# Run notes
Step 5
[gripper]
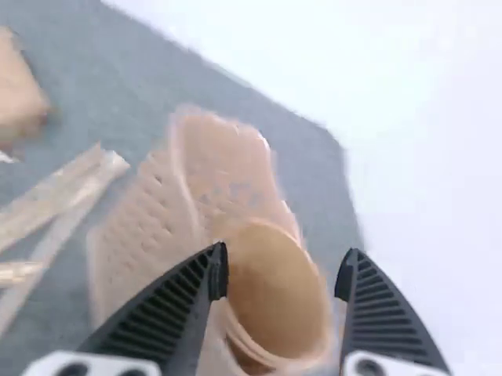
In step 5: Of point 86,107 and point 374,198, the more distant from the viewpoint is point 374,198.
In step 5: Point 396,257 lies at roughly 536 mm from the camera.
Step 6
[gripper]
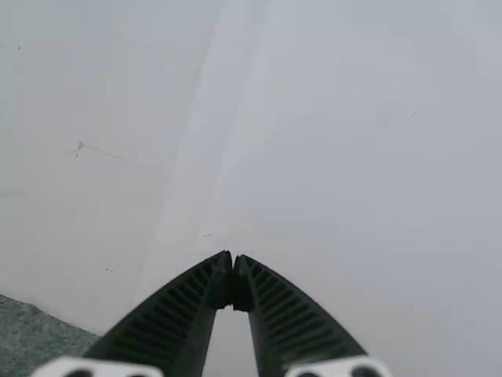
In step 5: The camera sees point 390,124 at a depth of 605 mm.
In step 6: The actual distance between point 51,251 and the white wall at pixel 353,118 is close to 324 mm.
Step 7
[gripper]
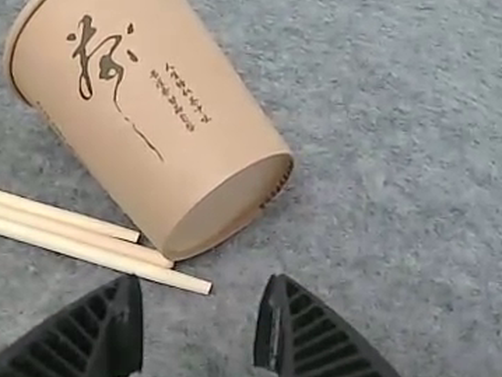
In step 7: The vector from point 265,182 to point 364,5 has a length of 178 mm.
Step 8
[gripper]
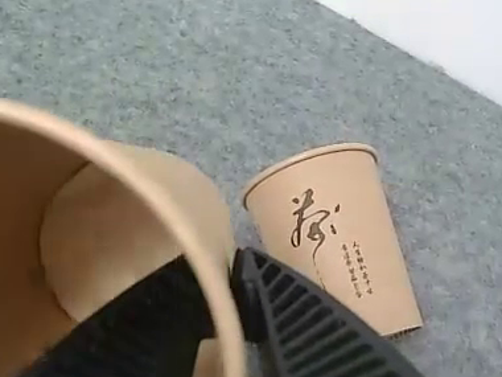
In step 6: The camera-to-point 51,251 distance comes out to 363 mm.
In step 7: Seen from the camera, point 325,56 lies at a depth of 315 mm.
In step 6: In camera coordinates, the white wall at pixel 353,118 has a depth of 304 mm.
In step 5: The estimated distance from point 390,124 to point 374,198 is 131 mm.
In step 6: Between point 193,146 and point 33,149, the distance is 160 mm.
